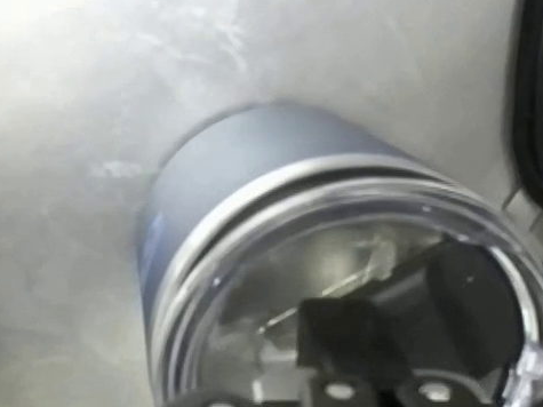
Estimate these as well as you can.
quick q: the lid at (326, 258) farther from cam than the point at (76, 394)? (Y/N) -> N
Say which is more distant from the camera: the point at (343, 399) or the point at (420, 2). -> The point at (420, 2).
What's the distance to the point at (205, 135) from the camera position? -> The camera is 268mm from the point at (205, 135).
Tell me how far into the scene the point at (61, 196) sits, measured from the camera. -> It's roughly 274mm from the lens.
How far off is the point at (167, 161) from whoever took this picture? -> Its depth is about 277mm.
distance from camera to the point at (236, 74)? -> 273mm or so.
